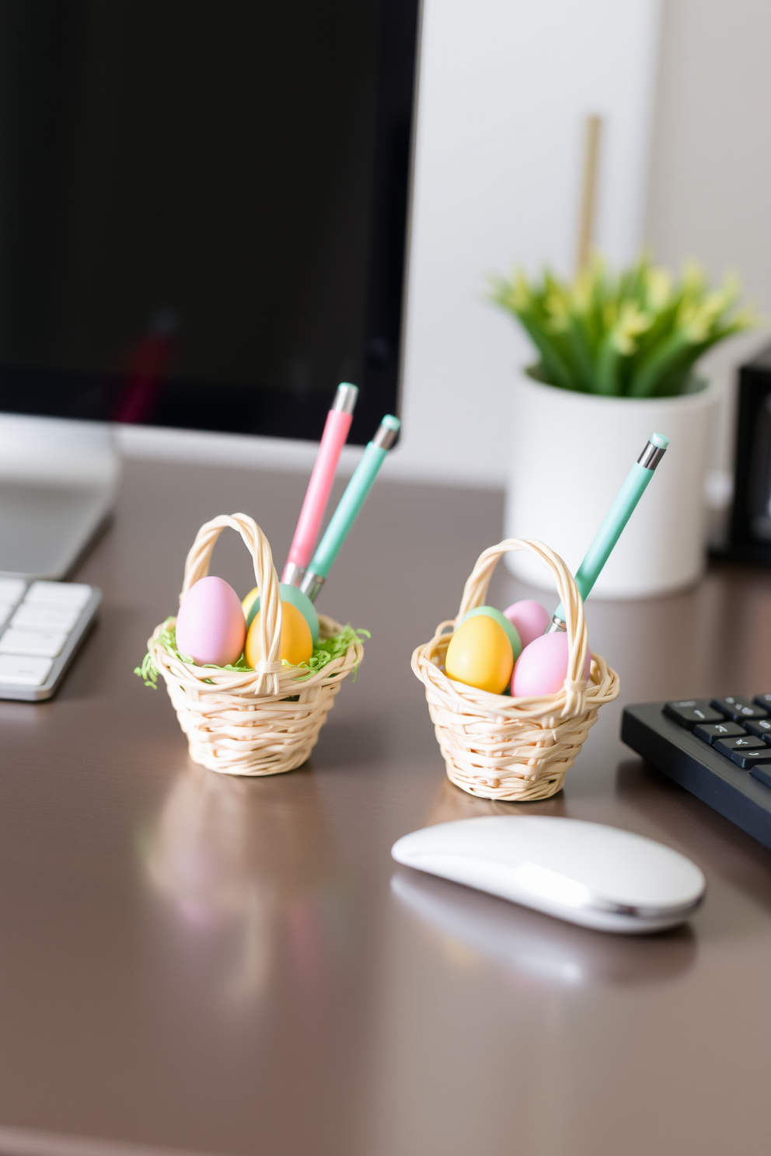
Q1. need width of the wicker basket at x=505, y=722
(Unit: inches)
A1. 2.8

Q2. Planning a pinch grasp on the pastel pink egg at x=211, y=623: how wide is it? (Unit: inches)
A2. 1.0

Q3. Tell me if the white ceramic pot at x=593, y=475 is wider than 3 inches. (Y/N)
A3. Y

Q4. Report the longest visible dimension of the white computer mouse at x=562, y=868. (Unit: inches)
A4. 4.2

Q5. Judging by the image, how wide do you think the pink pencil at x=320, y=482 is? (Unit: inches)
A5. 0.3

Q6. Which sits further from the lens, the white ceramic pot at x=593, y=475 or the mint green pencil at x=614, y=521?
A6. white ceramic pot

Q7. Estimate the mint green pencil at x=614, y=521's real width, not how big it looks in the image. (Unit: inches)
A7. 0.3

